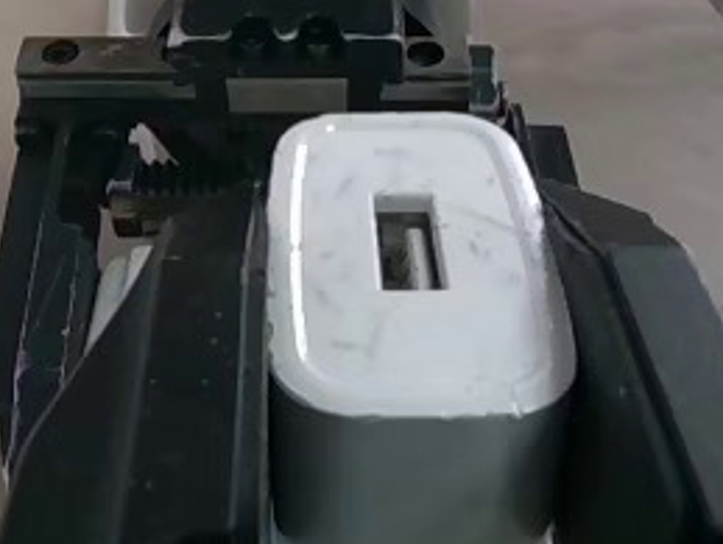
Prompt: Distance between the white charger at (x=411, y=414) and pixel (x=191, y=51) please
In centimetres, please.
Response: 10.1cm or so.

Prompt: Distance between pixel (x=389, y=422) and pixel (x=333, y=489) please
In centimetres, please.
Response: 0.8cm or so.

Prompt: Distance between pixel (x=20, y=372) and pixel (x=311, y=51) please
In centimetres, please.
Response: 6.3cm or so.

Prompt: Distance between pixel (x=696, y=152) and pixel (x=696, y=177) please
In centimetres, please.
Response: 1.1cm or so.

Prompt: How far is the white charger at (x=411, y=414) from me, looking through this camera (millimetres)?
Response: It's roughly 74mm from the lens.

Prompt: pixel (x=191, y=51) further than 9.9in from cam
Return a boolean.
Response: False

